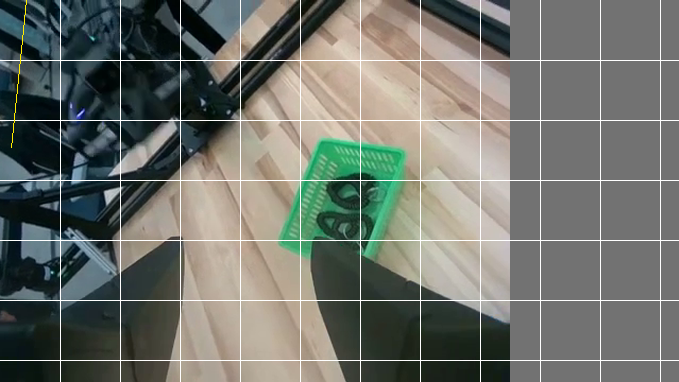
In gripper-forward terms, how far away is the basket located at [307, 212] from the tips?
33.1 centimeters
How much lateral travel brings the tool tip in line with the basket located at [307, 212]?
right: 11.0 centimeters
